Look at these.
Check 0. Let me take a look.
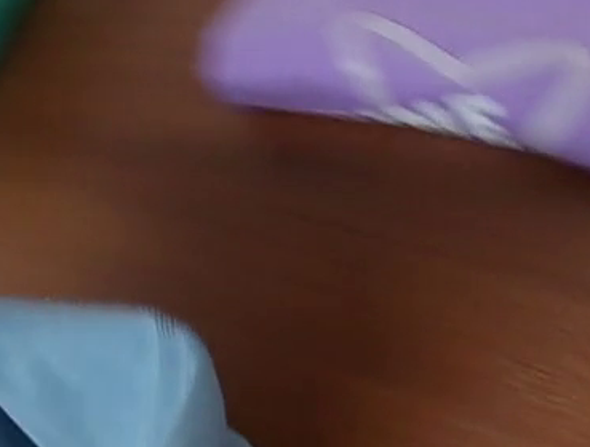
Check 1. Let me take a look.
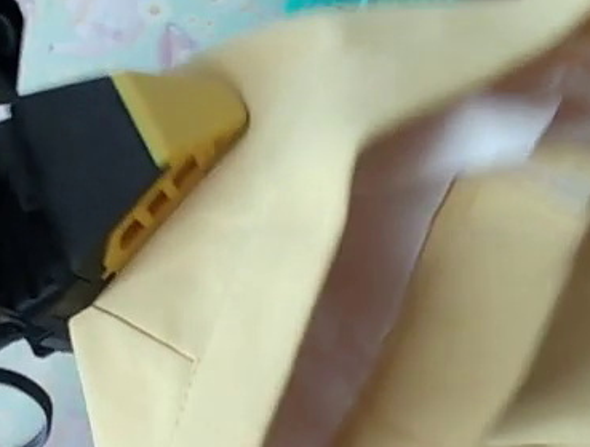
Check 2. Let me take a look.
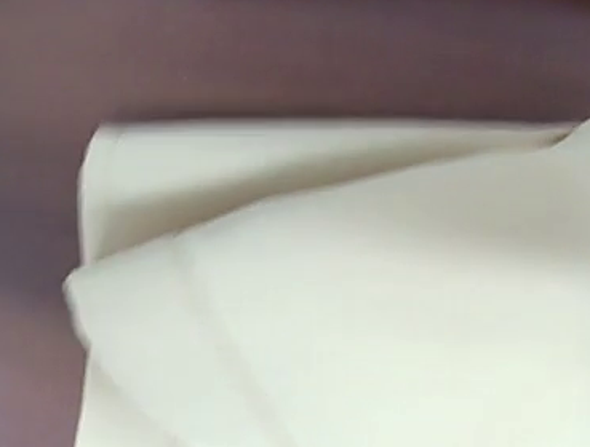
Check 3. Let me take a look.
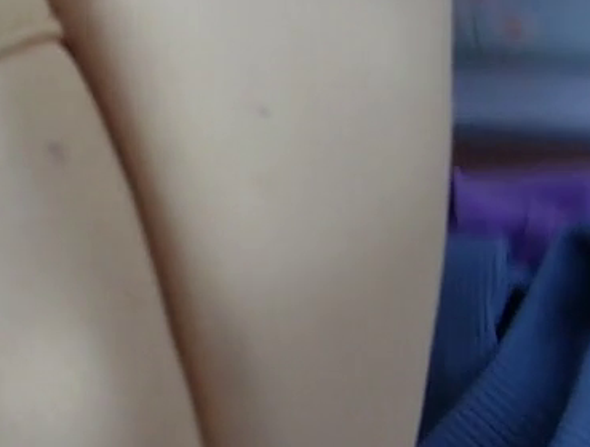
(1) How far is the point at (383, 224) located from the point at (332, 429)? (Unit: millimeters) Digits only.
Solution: 24
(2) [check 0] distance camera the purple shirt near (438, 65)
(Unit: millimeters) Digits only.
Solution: 321
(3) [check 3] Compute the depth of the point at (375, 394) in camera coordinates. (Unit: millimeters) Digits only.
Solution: 76
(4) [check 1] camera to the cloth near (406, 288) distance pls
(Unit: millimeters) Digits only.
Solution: 158
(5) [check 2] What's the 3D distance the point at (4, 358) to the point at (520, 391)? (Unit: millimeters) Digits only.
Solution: 225
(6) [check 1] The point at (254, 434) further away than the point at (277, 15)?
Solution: Nope.
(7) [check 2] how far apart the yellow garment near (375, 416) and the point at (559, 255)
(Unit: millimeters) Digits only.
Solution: 83
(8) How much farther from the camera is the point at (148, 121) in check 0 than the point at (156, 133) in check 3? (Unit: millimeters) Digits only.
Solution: 363
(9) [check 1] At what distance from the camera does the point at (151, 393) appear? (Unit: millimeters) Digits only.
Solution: 175
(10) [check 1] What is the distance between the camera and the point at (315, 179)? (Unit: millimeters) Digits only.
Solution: 142
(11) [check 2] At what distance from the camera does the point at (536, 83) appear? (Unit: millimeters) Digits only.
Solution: 243
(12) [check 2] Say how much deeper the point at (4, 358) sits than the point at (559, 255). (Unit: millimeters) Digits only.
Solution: 81
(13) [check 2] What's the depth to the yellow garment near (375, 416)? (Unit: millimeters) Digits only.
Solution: 222
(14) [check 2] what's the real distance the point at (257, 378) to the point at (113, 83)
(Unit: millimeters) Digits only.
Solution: 146
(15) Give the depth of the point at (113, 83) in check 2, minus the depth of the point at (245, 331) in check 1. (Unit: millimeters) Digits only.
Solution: 143
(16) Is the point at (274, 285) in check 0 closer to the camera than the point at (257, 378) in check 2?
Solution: Nope.
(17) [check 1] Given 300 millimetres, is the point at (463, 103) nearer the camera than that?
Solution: Yep.
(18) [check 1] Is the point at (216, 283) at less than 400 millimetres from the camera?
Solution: Yep.
